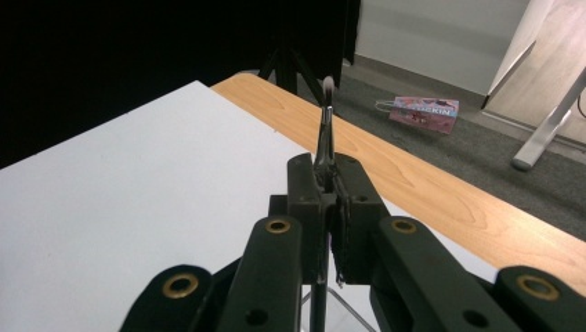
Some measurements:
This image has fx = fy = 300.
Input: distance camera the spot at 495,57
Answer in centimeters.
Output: approx. 133.7 centimeters
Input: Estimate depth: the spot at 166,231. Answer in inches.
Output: approx. 11.8 inches
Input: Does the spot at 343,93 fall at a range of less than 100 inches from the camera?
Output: yes
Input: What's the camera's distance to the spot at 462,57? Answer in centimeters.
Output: approx. 143.0 centimeters
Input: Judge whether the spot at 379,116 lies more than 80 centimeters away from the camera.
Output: yes
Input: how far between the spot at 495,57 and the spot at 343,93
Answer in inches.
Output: approx. 27.9 inches
